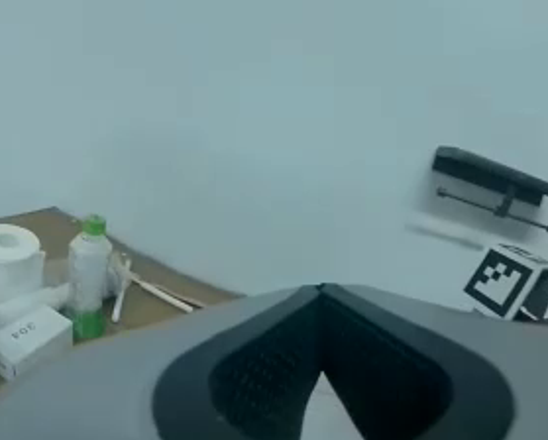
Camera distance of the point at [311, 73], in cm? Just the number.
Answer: 55.9
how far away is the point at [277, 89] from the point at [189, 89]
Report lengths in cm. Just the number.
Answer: 20.7
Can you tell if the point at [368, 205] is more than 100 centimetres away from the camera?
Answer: no
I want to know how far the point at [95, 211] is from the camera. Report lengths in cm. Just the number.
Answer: 73.6
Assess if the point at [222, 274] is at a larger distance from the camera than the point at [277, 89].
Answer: yes
